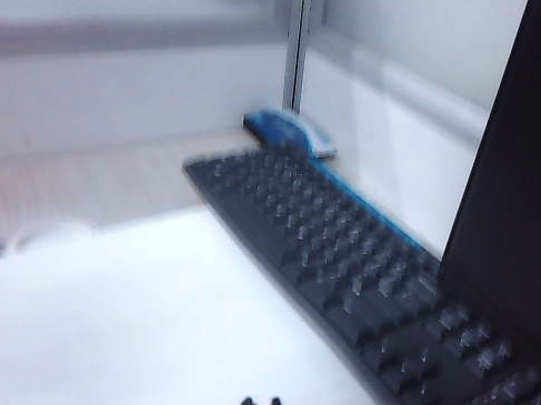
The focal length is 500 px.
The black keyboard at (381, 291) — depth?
About 373 mm.
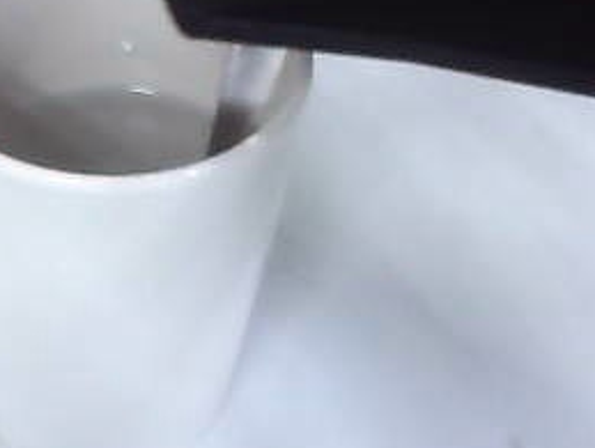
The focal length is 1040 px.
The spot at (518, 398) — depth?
About 312 mm.
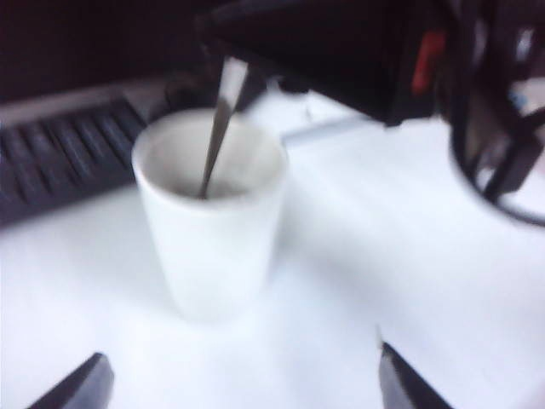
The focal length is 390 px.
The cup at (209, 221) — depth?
About 186 mm.
